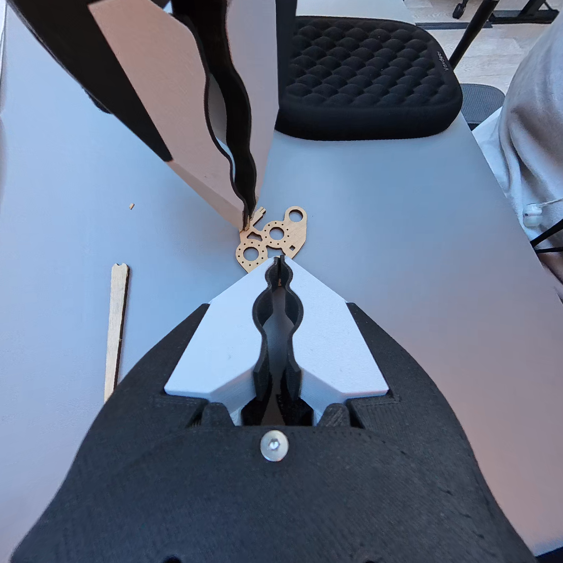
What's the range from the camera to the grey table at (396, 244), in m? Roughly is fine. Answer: 0.17 m.
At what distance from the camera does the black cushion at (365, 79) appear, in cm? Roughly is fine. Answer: About 19 cm.
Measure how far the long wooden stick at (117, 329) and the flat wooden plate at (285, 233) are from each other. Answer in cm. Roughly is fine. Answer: Just about 12 cm.
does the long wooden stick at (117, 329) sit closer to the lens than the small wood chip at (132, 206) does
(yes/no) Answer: yes
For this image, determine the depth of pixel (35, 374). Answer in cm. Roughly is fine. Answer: Depth: 13 cm.
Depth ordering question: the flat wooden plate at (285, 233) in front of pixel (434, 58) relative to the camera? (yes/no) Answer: yes
